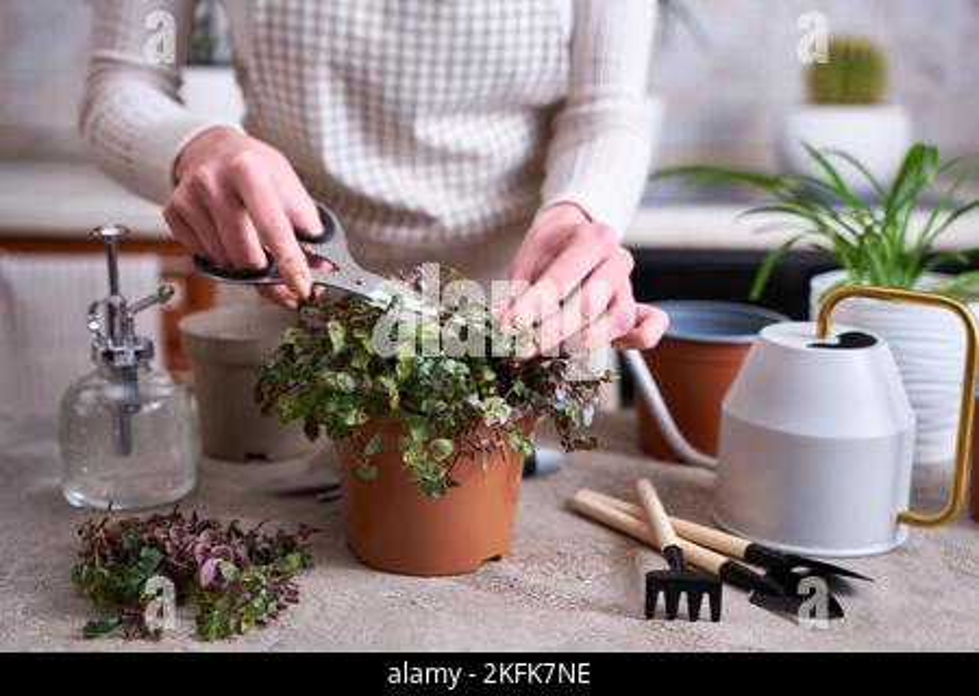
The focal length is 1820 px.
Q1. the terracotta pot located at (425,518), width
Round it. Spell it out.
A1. Ten centimetres

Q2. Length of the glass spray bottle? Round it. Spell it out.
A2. Nineteen centimetres

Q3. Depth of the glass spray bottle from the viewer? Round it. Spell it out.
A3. One hundred twenty-two centimetres

